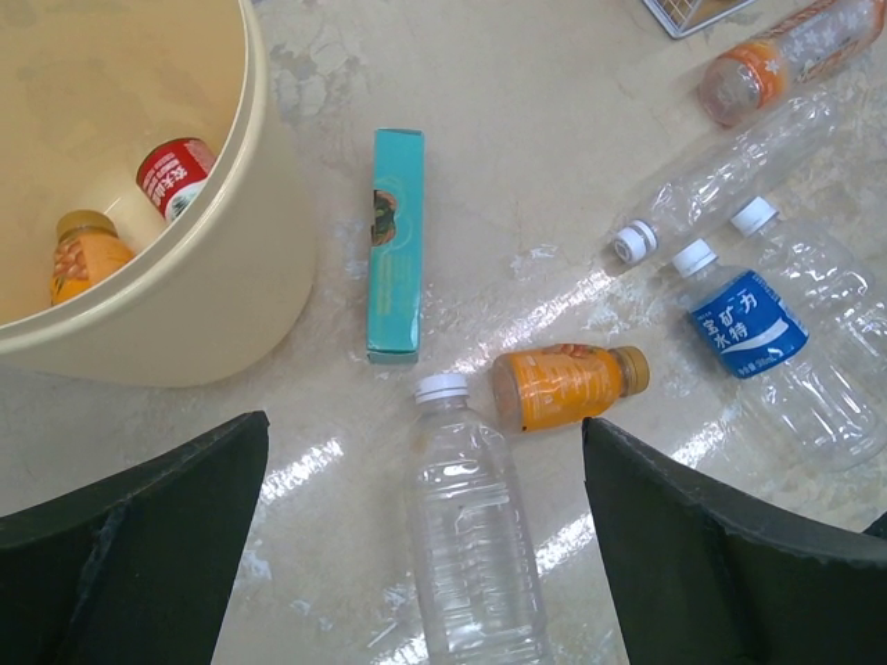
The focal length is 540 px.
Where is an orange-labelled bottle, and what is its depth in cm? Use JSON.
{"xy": [561, 384], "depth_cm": 39.4}
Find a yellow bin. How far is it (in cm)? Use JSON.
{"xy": [103, 79], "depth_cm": 37.3}
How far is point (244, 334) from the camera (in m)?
0.355
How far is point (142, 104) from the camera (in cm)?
40.3
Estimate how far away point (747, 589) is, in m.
0.067
